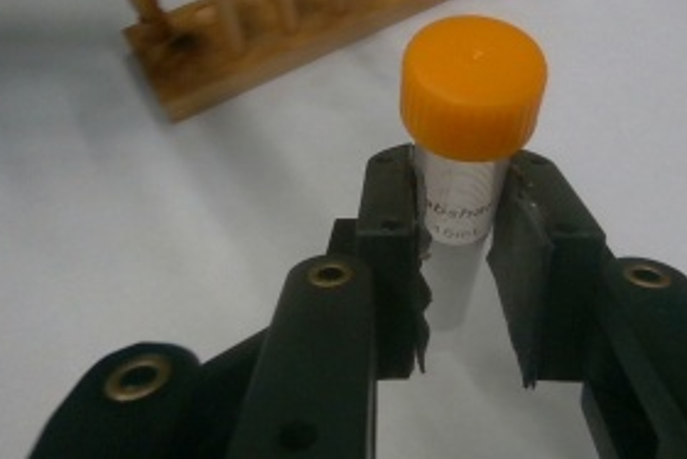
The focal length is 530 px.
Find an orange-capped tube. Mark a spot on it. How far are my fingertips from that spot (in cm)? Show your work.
Where the fingertips would meet: at (445, 204), depth ≈ 11.2 cm
Orange-capped tube: at (474, 60), depth ≈ 6.3 cm
Forward = object depth − fingertip depth = 6.3 − 11.2 = -4.9 cm
Right of the fingertips ≈ -0.1 cm
Down from the fingertips ≈ -2.1 cm
Straight-line distance = √(forward² + right² + down²) = √((-4.9)² + (-0.1)² + (-2.1)²) = 5.3 cm
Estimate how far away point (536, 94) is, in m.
0.062
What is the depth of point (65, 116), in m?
0.270
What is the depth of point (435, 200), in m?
0.086
